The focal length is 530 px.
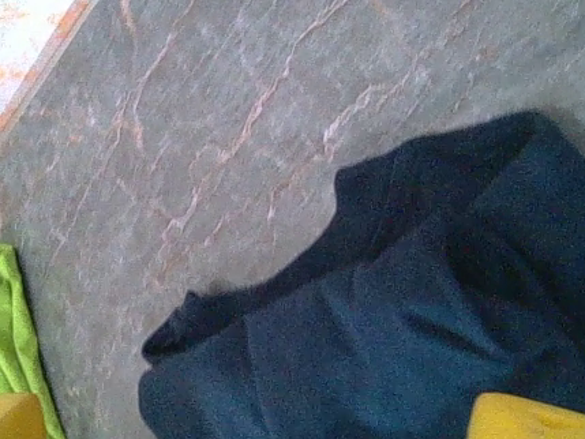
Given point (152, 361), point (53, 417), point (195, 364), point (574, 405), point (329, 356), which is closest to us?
point (574, 405)

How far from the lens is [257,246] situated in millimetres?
277

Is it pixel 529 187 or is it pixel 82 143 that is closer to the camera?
pixel 529 187

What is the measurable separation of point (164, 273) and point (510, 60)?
22.9cm

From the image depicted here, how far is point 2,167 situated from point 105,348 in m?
0.19

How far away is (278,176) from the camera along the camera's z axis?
10.20 inches

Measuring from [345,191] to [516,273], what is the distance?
0.246 feet

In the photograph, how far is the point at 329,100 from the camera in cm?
23.3

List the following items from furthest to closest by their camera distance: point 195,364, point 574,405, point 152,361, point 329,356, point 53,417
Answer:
point 53,417
point 152,361
point 195,364
point 329,356
point 574,405

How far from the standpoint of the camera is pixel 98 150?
13.71 inches

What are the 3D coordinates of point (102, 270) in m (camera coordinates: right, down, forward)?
(-0.137, 0.037, 0.375)

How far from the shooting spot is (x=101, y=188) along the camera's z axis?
1.165 ft

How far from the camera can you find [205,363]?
0.862 feet

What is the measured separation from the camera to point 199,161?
29.0 cm

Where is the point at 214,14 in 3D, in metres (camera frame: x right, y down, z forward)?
(-0.039, -0.102, 0.263)

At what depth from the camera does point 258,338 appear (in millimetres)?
232

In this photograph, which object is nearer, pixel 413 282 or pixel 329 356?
pixel 413 282

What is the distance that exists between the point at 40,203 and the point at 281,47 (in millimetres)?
269

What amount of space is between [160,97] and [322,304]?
6.48 inches

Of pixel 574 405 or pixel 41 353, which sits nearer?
pixel 574 405

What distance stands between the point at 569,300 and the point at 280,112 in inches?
5.61

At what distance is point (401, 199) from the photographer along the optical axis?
210 millimetres

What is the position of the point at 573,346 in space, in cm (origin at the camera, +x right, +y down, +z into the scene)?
(8.4, 3.8, 16.5)
